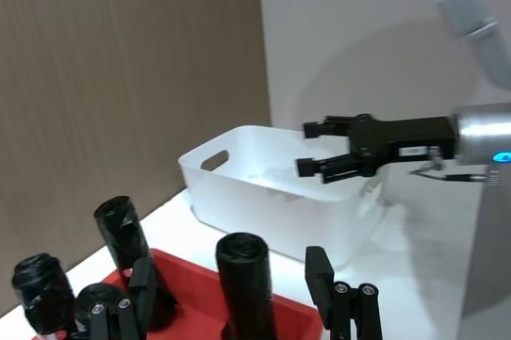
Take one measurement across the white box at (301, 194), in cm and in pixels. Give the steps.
Physical size: about 32.4 cm
Endpoints: (182, 171), (383, 210)
Size in the image = sqrt((383 - 182)^2 + (210 - 171)^2) = 205 px
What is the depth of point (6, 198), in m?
0.484
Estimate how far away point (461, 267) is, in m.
0.479
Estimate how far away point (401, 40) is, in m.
0.739
